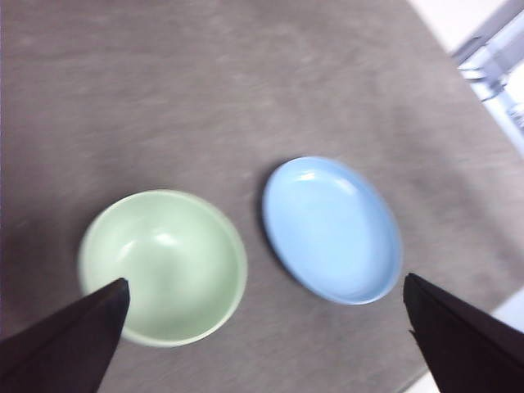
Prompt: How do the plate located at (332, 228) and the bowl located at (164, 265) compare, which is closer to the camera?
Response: Closer: the bowl

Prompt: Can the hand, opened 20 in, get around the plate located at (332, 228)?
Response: Yes.

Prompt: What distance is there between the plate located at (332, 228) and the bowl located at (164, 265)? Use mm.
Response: Just about 224 mm.

